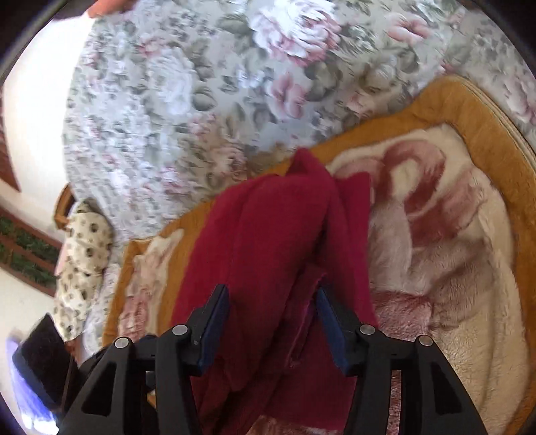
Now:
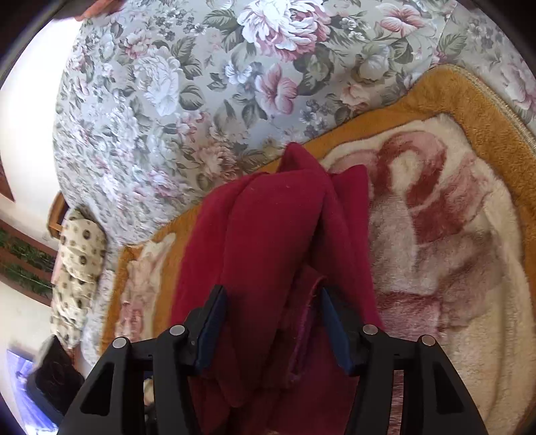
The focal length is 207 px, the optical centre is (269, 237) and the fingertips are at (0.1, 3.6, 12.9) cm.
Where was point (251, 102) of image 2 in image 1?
[262, 106]
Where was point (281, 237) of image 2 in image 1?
[288, 237]
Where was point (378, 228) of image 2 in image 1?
[377, 231]
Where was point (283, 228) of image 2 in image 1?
[290, 229]
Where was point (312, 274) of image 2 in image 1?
[315, 271]
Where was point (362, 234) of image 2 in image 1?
[362, 237]
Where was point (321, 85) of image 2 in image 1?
[329, 92]
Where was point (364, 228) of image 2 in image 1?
[365, 232]
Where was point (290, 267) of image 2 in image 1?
[294, 266]
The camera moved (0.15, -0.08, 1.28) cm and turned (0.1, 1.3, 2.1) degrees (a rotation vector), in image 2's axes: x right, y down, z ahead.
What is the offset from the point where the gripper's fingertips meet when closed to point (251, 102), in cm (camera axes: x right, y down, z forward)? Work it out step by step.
Match in image 1: (262, 106)
Lens distortion: too large to triangulate
Depth: about 23.8 cm
Right of the camera: about -2.4 cm
Down from the camera: about -18.3 cm
From the fingertips = (right, down, depth) - fingertips = (-2.4, -18.3, 23.8) - (0.1, 3.6, 12.9) = (-2.5, -21.9, 10.9) cm
Would closing now pinch that exact spot? no
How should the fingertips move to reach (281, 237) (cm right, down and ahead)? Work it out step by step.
Match in image 1: (288, 237)
Lens distortion: small
Corrected for the turn = (288, 237) rotated by (-0.1, -1.3, -2.1) degrees = (283, 237)
Disparity in x = 283 - 281 = 2 px, too small to triangulate
Depth: about 11.6 cm
Right of the camera = (x - centre x) * depth / focal length = (281 - 269) * 11.6 / 207 = 0.7 cm
Down from the camera = (y - centre y) * depth / focal length = (237 - 237) * 11.6 / 207 = 0.0 cm
From the fingertips = (right, down, depth) - fingertips = (0.7, 0.0, 11.6) - (0.1, 3.6, 12.9) = (0.6, -3.6, -1.3) cm
Would closing now pinch that exact spot? no
